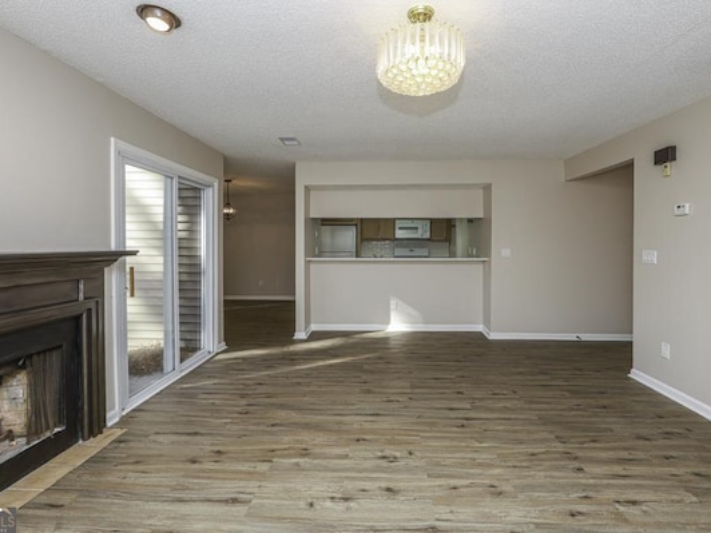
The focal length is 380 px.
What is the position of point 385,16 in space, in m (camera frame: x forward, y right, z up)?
(1.81, 0.15, 1.20)

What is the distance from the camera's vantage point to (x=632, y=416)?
2.75 meters

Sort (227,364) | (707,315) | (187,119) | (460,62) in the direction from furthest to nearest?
(227,364) → (187,119) → (707,315) → (460,62)

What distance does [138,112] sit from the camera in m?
3.02

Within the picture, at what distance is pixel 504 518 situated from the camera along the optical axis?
1.73 m

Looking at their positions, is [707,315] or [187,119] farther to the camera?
[187,119]

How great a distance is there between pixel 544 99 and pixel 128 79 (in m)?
2.95

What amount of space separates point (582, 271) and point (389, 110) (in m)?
3.65

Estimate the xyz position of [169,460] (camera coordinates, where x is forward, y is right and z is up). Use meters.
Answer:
(2.25, -1.09, -1.14)

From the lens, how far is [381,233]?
5.94 metres

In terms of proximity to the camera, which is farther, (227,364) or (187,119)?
(227,364)

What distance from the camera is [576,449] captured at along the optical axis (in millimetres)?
2298

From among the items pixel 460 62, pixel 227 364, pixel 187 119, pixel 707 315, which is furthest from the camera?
pixel 227 364

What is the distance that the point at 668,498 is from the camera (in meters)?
1.84

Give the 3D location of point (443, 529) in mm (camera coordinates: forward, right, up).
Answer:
(1673, 392, -1174)

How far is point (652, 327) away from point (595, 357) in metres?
1.02

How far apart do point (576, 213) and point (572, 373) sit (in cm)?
234

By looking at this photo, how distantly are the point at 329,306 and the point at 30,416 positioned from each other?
3.86 m

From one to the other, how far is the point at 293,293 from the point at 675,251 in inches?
285

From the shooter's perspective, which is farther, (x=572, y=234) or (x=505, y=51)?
(x=572, y=234)

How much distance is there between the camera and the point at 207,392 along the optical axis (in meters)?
3.33

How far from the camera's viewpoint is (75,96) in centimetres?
242

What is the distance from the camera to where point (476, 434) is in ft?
8.20
